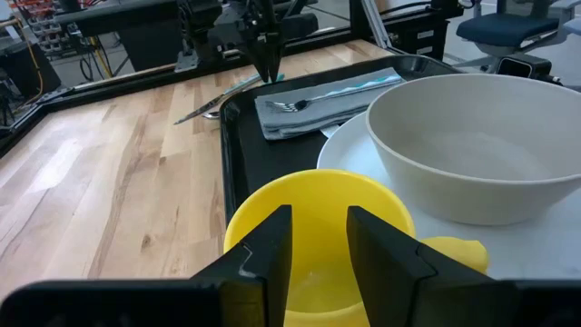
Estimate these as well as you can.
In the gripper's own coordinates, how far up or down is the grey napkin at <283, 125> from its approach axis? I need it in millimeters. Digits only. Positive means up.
-28

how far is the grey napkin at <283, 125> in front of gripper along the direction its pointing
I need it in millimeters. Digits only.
296

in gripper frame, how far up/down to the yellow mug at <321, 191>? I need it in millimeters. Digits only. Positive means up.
-22

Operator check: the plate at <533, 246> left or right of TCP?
right

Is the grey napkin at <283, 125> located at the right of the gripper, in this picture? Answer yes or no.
No.

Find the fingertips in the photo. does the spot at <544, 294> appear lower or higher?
Lower.

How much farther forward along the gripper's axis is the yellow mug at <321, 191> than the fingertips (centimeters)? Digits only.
7.2

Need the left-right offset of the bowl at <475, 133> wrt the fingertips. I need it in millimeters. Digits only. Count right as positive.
174

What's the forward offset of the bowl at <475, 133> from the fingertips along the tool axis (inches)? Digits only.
7.7

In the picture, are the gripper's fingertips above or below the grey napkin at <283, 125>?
Below.

